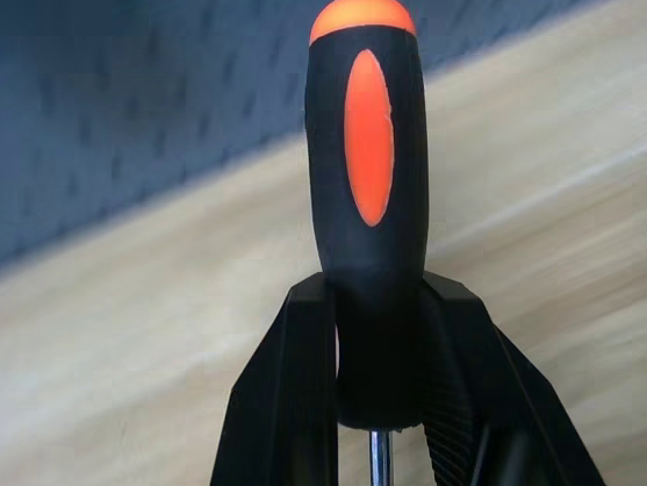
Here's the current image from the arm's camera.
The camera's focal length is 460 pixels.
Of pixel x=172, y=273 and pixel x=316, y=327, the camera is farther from pixel x=172, y=273.
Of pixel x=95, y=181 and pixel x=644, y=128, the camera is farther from pixel x=95, y=181.
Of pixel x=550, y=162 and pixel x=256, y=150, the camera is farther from pixel x=256, y=150.
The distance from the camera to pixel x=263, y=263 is 24.4 cm.
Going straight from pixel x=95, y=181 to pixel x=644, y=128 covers 28.4 cm.
